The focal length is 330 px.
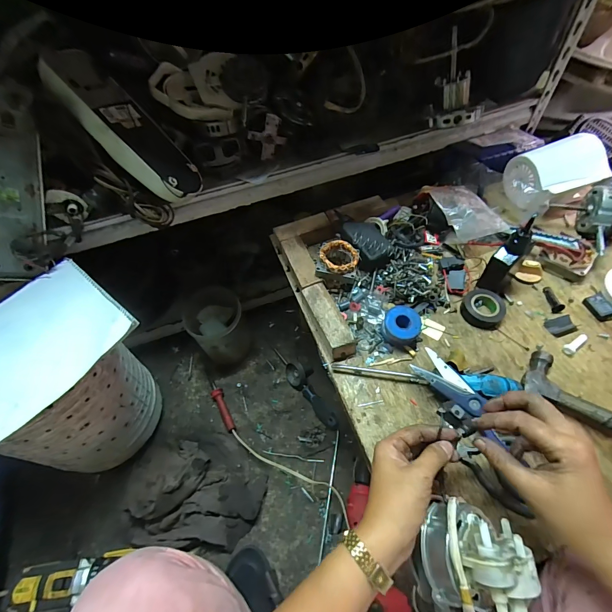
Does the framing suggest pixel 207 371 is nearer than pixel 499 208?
No

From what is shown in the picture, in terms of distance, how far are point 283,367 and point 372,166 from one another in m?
0.525

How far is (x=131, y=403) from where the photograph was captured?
0.638 m

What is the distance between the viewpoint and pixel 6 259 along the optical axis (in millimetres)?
522

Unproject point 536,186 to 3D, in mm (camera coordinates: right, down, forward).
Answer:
(420, -218, 598)

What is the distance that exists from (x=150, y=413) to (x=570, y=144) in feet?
3.268

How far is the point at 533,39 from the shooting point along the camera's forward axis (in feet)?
2.090

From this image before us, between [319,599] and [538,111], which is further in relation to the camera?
[538,111]

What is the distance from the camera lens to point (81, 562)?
467 mm

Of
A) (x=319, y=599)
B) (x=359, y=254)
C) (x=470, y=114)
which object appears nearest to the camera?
(x=319, y=599)

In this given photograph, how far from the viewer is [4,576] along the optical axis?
0.606 m

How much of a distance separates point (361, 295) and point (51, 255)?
52.7 cm

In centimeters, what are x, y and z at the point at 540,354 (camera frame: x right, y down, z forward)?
(32.9, 6.8, 45.9)

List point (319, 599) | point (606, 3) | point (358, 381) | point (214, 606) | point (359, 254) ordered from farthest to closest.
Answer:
point (606, 3) → point (359, 254) → point (358, 381) → point (214, 606) → point (319, 599)

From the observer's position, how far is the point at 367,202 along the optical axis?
65.1 cm

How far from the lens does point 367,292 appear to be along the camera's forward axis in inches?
21.90

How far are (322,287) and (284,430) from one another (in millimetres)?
405

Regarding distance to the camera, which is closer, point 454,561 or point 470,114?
point 454,561

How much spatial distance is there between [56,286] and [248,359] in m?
0.458

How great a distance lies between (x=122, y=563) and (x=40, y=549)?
1.839 feet

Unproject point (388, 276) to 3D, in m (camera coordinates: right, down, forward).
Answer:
(0.139, -0.050, 0.556)

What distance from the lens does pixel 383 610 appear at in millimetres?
541

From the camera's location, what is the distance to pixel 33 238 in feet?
1.718
